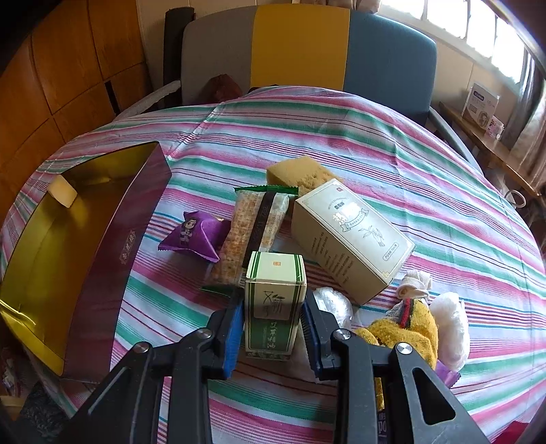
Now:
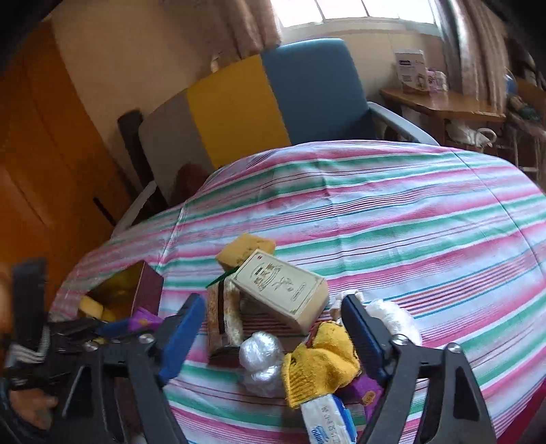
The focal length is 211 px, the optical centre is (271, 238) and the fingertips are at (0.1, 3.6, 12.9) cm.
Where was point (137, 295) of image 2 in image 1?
[134, 182]
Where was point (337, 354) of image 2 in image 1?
[429, 343]
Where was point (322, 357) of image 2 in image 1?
[425, 344]
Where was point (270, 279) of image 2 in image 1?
[355, 222]
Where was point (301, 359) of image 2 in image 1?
[397, 342]
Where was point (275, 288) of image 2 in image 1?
[363, 236]
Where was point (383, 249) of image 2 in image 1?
[440, 244]
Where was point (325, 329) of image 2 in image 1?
[421, 309]
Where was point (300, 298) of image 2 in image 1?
[392, 260]
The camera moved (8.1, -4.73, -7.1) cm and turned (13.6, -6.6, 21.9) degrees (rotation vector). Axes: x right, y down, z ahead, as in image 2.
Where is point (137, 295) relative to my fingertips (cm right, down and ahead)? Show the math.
Same point in image 1: (134, 182)
Lens distortion: too large to triangulate
Estimated depth ≈ 26.2 cm
Right of the camera ≈ -20.1 cm
Down from the camera ≈ 8.6 cm
Offset = (right, down, depth) − fingertips = (-20.1, 8.6, 26.2) − (0.1, 3.6, 12.9) = (-20.2, 5.0, 13.3) cm
Between the fingers? no
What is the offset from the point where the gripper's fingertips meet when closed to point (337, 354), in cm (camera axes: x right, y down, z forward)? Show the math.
Same point in image 1: (429, 343)
Lens distortion: too large to triangulate
Estimated depth ≈ 13.9 cm
Right of the camera ≈ 5.1 cm
Down from the camera ≈ 8.9 cm
Offset = (right, down, depth) − fingertips = (5.1, 8.9, 13.9) − (0.1, 3.6, 12.9) = (5.0, 5.3, 1.0) cm
Between the fingers? no
